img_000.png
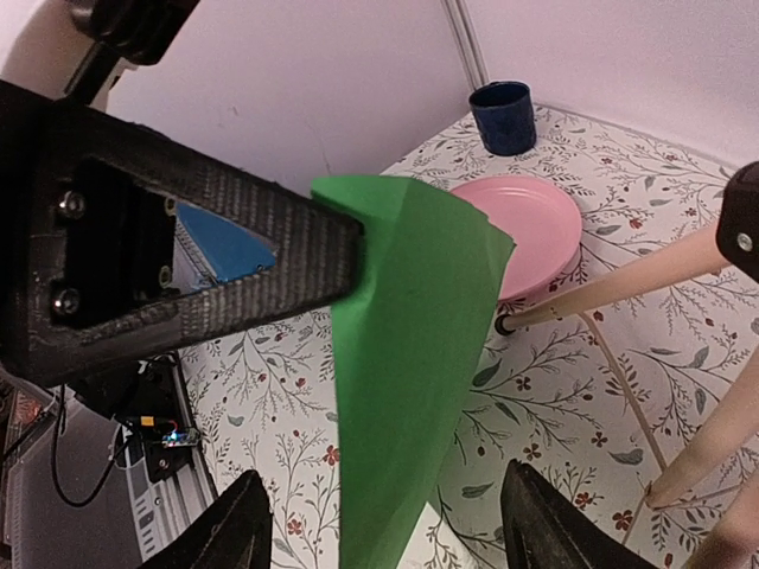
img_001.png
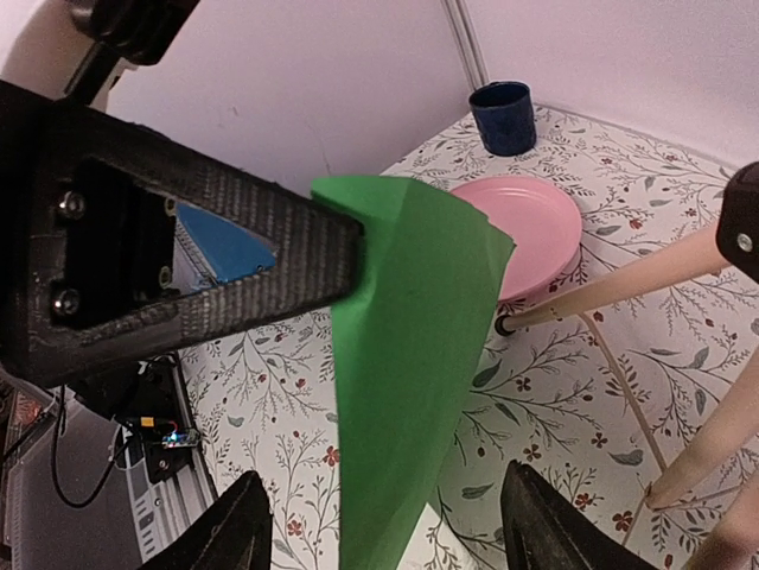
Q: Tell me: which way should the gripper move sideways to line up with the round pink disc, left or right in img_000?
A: right
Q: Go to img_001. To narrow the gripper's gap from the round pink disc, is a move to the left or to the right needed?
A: right
